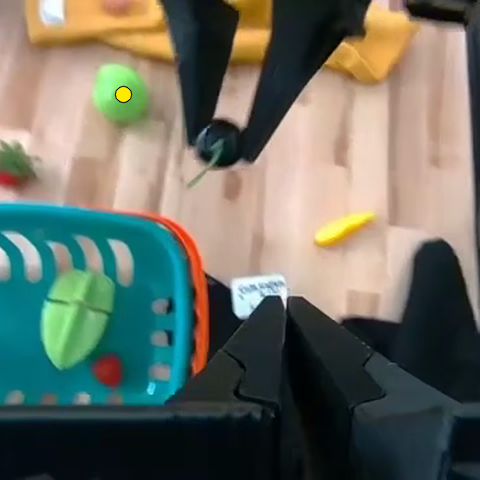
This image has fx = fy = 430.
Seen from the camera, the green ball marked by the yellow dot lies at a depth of 392 millimeters.
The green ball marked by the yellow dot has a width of 51 millimeters.
